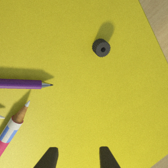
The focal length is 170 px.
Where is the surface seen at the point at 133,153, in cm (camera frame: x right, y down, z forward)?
(12.5, 17.3, 43.3)

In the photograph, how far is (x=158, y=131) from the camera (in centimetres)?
41.7

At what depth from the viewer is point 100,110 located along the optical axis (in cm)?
30.9

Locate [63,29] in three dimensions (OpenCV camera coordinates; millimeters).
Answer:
(-24, -66, 212)

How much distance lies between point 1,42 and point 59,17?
0.07 metres

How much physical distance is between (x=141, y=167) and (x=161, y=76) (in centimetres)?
31.0

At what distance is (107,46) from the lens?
228 millimetres

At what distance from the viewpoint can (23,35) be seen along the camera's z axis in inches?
7.94

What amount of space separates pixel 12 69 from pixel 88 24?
0.358ft

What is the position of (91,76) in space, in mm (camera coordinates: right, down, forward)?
(12, -11, 264)

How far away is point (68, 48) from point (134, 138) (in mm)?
277

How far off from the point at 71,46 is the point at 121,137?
24.4cm

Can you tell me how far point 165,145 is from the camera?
472 millimetres

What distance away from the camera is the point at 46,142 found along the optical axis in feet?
1.01

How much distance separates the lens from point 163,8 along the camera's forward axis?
1013mm

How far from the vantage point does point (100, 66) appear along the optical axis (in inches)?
10.21

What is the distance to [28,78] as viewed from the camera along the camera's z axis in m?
0.23
